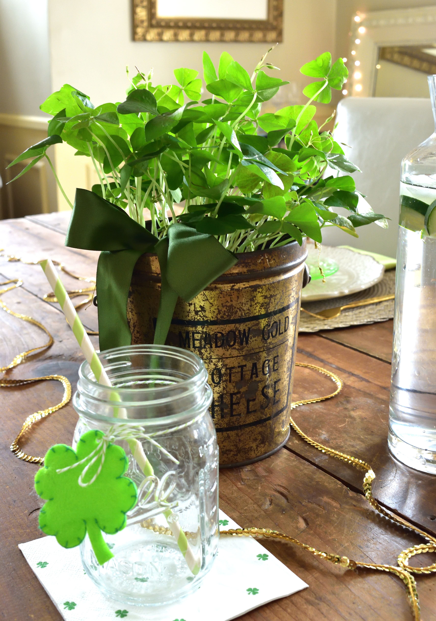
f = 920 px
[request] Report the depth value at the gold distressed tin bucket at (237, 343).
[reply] The gold distressed tin bucket at (237, 343) sits 58.9 centimetres from the camera.
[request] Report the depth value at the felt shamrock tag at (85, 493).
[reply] The felt shamrock tag at (85, 493) sits 45.2 centimetres from the camera.
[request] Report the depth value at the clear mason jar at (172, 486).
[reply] The clear mason jar at (172, 486) sits 48.5 centimetres from the camera.
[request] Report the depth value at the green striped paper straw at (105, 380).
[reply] The green striped paper straw at (105, 380) sits 48.3 centimetres from the camera.
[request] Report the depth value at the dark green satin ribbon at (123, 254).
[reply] The dark green satin ribbon at (123, 254) sits 57.8 centimetres from the camera.
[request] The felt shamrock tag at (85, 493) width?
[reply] The physical width of the felt shamrock tag at (85, 493) comes out to 5.0 centimetres.
